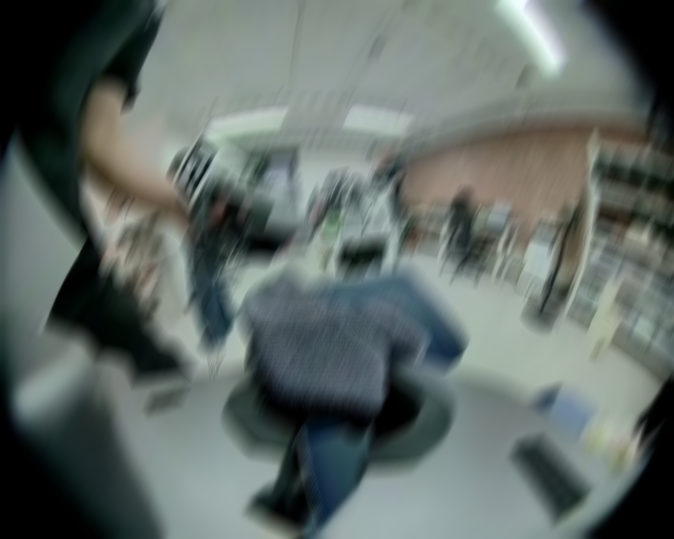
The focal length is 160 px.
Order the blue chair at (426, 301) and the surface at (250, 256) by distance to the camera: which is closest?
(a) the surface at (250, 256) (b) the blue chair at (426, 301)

(a)

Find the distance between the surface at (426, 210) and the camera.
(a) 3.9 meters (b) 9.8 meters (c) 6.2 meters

(a)

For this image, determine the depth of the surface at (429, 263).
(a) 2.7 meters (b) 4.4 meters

(a)

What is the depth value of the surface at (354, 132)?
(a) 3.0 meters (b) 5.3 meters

(a)

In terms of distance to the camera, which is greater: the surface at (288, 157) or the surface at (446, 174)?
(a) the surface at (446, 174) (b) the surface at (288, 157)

(b)

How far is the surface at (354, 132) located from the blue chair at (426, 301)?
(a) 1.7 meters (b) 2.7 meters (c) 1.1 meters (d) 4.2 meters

(d)

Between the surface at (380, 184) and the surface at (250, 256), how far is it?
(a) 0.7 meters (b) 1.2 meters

(b)

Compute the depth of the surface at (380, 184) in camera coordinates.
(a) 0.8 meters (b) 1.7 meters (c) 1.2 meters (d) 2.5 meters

(c)

